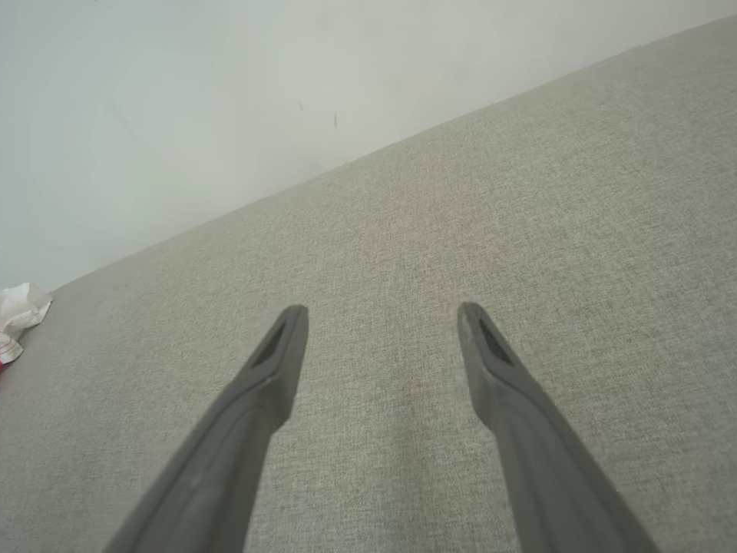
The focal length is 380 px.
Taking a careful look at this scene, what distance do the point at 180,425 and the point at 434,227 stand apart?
19.8 centimetres

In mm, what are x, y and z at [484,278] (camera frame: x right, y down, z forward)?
(62, 1, 197)

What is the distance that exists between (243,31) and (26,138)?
15.04 inches

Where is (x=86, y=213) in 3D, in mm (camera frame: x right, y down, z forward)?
(-473, -106, 657)

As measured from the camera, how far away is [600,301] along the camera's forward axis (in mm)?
160

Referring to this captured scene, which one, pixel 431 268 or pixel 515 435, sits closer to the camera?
pixel 515 435

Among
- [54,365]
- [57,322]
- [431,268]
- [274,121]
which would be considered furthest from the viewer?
[274,121]

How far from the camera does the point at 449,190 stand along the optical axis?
26.6 centimetres

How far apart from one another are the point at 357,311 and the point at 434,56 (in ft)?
1.305

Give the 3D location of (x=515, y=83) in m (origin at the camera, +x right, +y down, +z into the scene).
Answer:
(0.191, -0.250, 0.485)

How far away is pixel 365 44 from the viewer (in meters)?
0.474

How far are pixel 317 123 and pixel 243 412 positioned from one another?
1.719ft

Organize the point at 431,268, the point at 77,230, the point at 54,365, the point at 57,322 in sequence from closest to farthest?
the point at 431,268 → the point at 54,365 → the point at 57,322 → the point at 77,230

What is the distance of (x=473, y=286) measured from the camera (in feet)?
0.644

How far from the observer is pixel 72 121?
560 millimetres

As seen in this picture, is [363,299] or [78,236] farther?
[78,236]

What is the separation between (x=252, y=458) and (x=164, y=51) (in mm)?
577

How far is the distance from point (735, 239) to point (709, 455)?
10.1 centimetres

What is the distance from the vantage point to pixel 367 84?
0.502m

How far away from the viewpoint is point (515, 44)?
1.501 ft

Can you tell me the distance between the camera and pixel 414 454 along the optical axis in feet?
0.500

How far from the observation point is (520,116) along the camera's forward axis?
1.006ft

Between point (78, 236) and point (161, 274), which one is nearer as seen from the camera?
point (161, 274)
